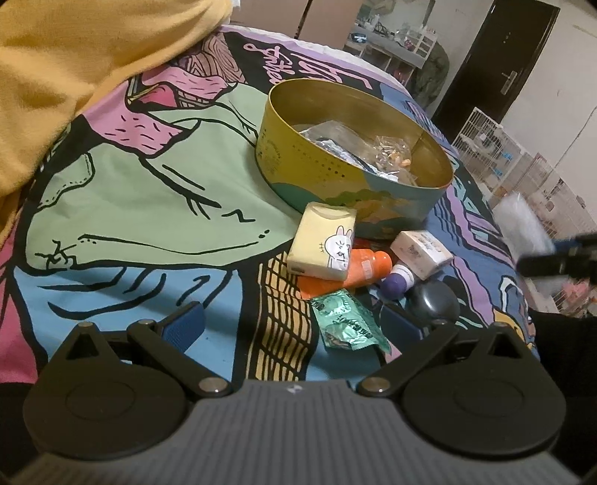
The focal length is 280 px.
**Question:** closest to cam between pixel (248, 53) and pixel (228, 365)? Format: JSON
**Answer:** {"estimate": "pixel (228, 365)"}

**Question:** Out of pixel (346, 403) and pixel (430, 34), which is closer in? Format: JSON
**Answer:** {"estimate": "pixel (346, 403)"}

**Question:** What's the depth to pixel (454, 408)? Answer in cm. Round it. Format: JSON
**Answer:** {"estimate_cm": 4}

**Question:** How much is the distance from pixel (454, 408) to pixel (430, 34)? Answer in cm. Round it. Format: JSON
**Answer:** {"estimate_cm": 311}

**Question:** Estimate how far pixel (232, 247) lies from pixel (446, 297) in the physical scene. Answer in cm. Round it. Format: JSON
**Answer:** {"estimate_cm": 23}

